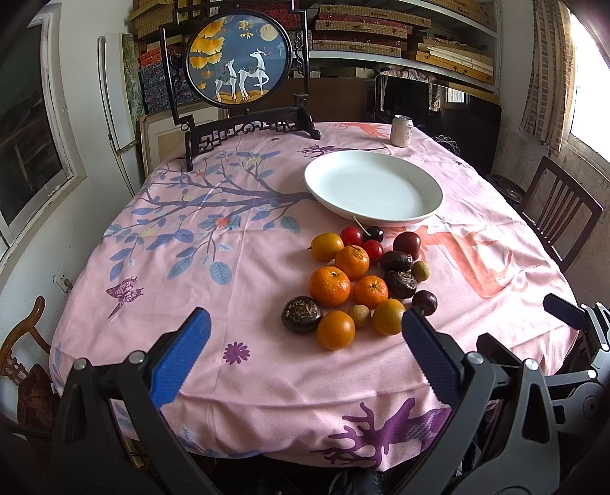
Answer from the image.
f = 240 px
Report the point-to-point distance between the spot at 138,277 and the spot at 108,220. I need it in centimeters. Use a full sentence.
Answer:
The spot at 138,277 and the spot at 108,220 are 122.7 cm apart.
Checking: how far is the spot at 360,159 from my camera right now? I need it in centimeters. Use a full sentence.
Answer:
The spot at 360,159 sits 48.5 cm from the camera.
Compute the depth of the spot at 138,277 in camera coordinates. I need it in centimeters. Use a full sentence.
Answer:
The z-distance from the camera to the spot at 138,277 is 27.6 cm.
